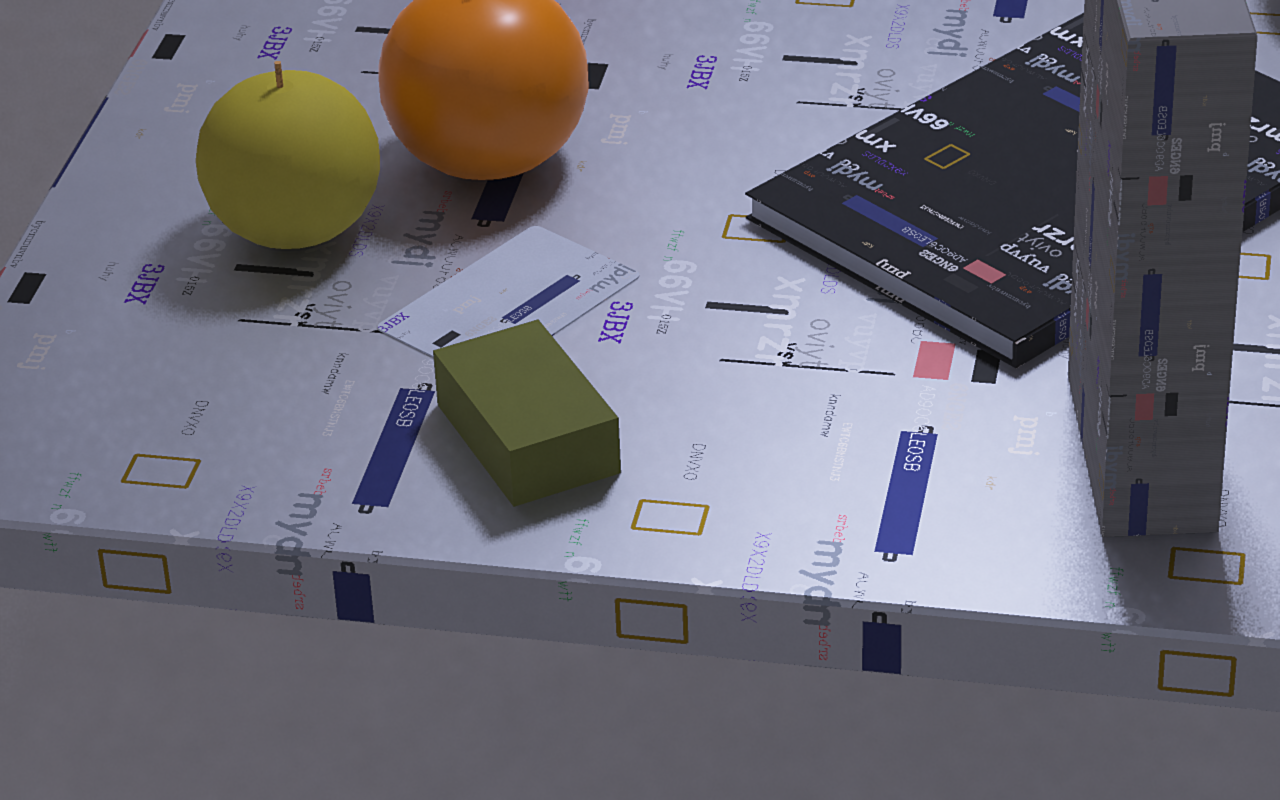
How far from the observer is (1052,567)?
1.148 metres

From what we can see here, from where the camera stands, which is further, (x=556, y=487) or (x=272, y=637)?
(x=272, y=637)

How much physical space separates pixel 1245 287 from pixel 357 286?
1.062 ft

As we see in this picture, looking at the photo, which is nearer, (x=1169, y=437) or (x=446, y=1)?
(x=1169, y=437)

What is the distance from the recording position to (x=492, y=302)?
1283mm

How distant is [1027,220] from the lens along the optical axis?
129.5 centimetres

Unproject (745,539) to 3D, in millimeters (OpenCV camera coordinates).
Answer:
(35, 46, 1166)

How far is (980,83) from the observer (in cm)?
137.5

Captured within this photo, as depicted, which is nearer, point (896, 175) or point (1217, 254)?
point (1217, 254)

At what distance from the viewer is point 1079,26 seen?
1.408 metres

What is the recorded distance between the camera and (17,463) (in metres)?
1.214

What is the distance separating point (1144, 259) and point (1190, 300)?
0.022 m

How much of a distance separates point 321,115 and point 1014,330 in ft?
0.866

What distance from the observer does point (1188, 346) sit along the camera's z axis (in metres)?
1.115

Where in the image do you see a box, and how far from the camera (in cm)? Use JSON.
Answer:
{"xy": [1158, 255], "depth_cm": 109.4}

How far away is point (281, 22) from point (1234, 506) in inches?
19.18

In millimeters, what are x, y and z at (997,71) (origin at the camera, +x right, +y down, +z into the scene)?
(140, -129, 1381)

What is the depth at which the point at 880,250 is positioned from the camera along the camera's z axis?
4.205 ft
